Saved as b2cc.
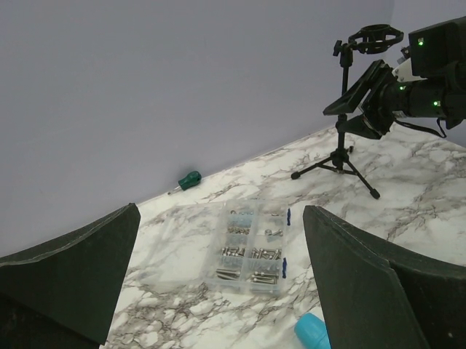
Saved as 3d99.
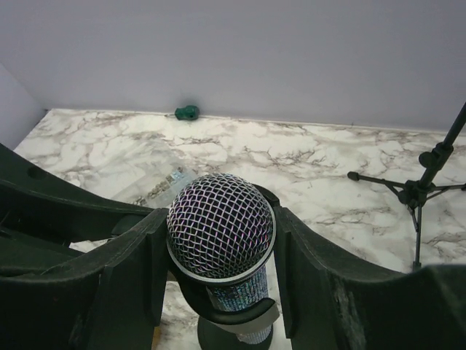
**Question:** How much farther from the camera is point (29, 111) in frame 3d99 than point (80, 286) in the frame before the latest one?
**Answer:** 761 mm

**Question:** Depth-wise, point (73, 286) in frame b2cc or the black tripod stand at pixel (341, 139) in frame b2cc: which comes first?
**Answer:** Point (73, 286) in frame b2cc

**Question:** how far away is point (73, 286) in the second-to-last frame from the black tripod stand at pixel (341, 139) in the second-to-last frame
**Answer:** About 617 mm

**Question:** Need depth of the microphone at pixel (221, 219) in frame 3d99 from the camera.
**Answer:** About 118 mm

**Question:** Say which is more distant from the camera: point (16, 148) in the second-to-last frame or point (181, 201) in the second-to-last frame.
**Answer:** Point (181, 201) in the second-to-last frame

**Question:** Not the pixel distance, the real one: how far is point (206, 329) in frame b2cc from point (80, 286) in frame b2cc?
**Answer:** About 410 mm

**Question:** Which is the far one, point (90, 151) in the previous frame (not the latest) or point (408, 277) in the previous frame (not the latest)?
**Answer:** Point (90, 151) in the previous frame (not the latest)

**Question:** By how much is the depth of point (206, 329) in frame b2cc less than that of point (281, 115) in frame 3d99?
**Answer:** 203 mm

